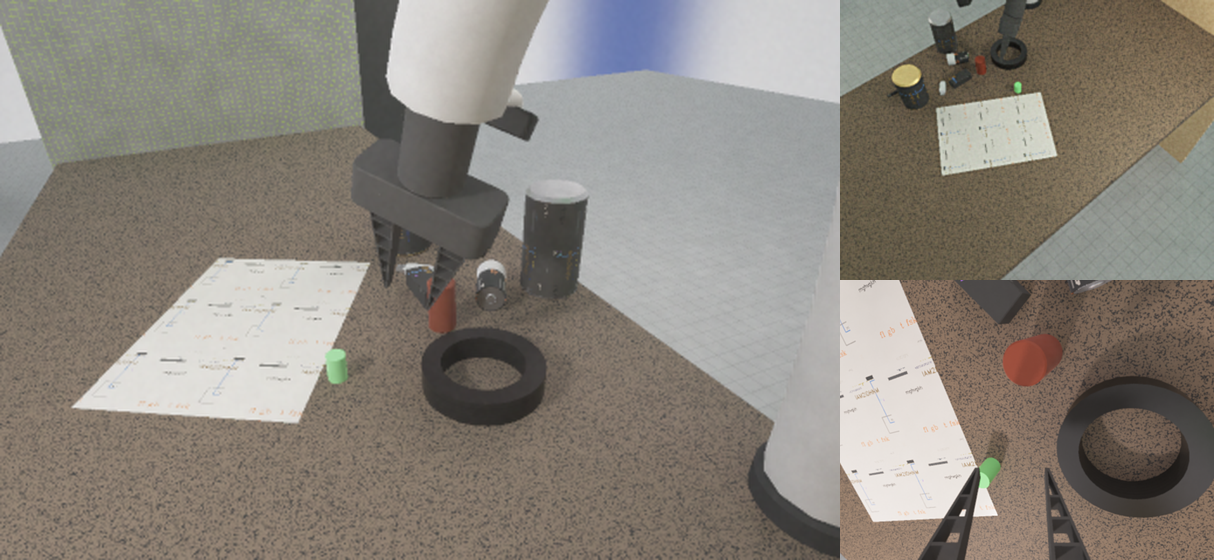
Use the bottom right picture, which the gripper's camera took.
Question: Give me the fingertip distance to the sheet of paper.
Options: 7 inches | 14 inches
Answer: 7 inches

Question: distance camera the box
Options: 14 inches | 7 inches
Answer: 7 inches

Question: The cylinder is on the left or the right of the end effector?
Options: left | right
Answer: right

